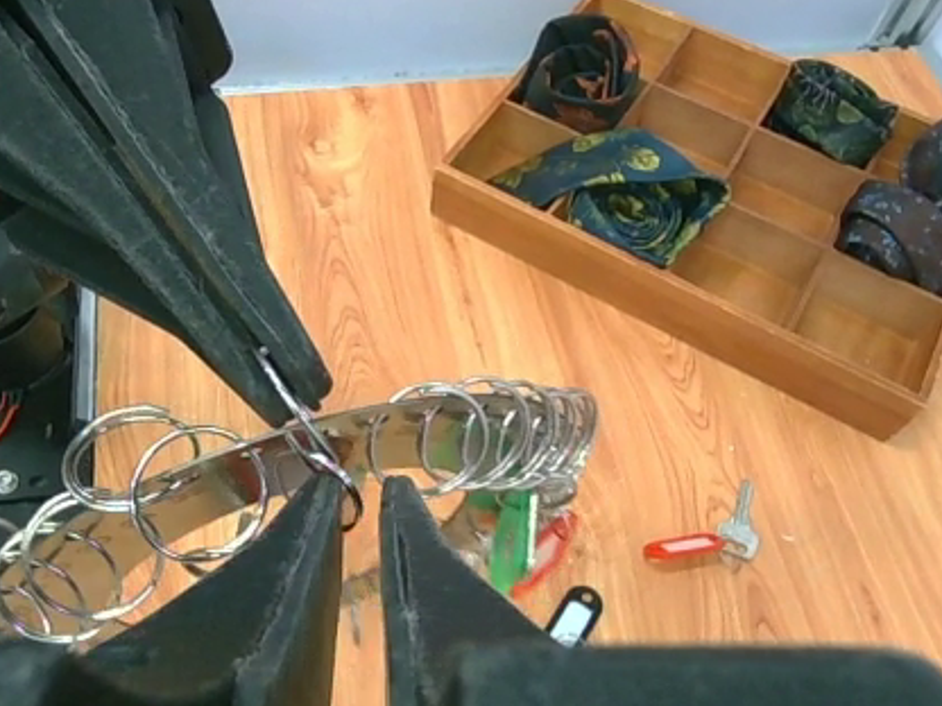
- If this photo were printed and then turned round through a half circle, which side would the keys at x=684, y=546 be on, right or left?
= left
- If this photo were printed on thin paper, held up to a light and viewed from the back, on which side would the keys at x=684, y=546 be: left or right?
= left
